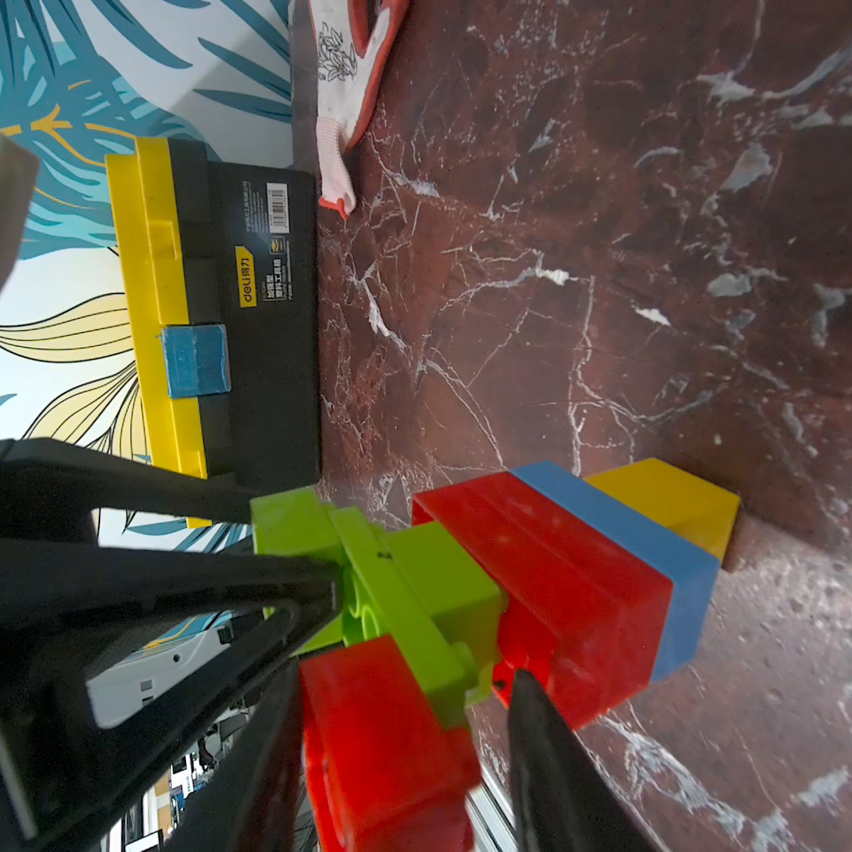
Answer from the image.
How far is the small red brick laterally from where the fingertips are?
left 0.4 centimeters
